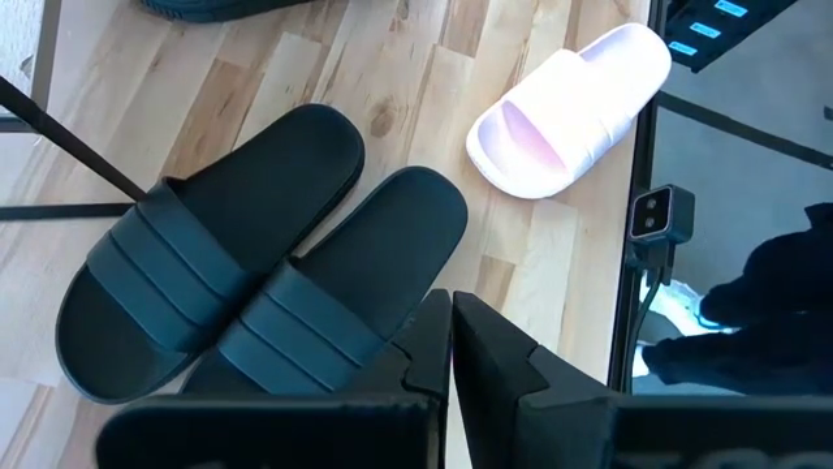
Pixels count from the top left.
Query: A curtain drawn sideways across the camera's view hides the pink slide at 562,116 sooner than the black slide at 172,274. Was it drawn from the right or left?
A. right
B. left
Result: A
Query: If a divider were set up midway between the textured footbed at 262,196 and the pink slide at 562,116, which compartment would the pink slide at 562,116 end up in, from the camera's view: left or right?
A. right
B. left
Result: A
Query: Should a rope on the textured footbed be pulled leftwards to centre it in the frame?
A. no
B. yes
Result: A
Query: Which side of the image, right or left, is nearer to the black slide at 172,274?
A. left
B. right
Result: A
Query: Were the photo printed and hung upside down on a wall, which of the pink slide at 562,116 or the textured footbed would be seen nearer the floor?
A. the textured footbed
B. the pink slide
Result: B
